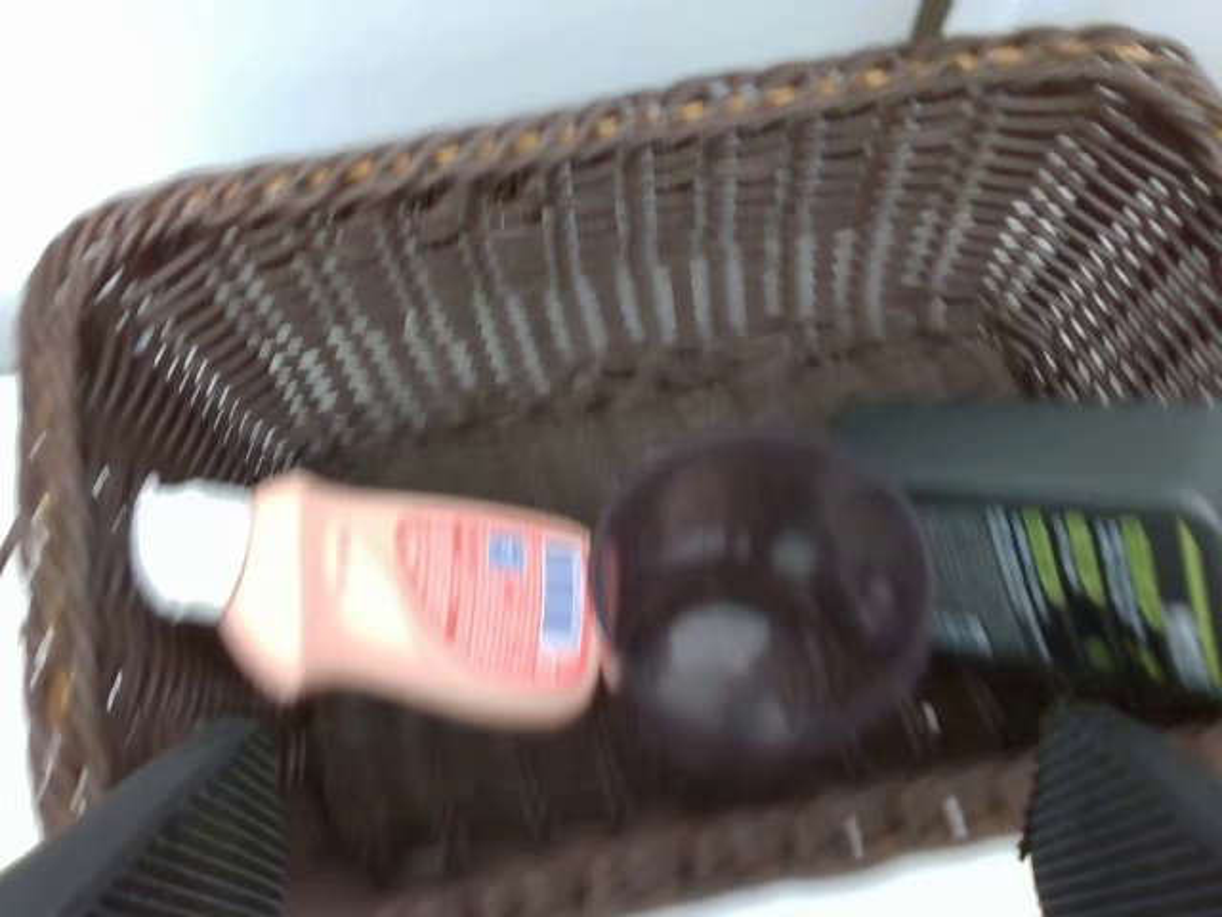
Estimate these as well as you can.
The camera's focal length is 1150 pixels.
**Question:** What gripper opening do I need for the pink bottle located at column 443, row 606? Use a full sentence.
**Answer:** The pink bottle located at column 443, row 606 has a width of 0.048 m.

**Question:** i need the depth for the dark basket located at column 503, row 310
Use a full sentence.
**Answer:** The photo places the dark basket located at column 503, row 310 at a depth of 0.325 m.

**Question:** Could you tell me how long the pink bottle located at column 443, row 606 is in the real world? Use a full sentence.
**Answer:** Judging from the image, the pink bottle located at column 443, row 606 is about 0.105 m long.

**Question:** How far does the pink bottle located at column 443, row 606 lie from the point of view of this shot? Use a full sentence.
**Answer:** The pink bottle located at column 443, row 606 appears at a camera distance of 0.276 m.

